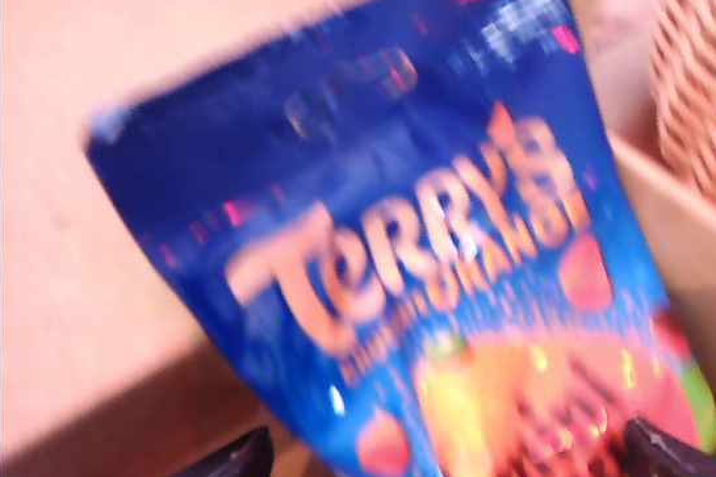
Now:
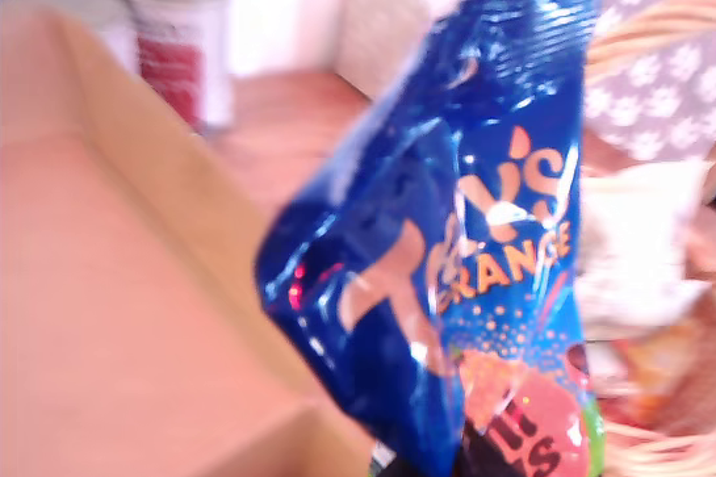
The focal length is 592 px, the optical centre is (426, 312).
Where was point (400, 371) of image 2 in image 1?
moved
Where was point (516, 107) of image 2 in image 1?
moved
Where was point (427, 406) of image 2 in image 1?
moved
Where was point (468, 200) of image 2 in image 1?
moved
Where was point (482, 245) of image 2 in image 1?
moved
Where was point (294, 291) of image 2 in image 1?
moved
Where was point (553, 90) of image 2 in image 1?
moved
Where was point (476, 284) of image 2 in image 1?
moved
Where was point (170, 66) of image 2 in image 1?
out of view
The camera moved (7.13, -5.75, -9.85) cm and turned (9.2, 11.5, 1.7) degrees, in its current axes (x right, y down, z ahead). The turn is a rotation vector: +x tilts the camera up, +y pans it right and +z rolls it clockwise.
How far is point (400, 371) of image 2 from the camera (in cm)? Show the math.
In image 1: it moved, so can't triangulate
Depth ≈ 9.8 cm
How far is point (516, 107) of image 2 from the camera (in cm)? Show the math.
In image 1: it moved, so can't triangulate
Depth ≈ 12.4 cm
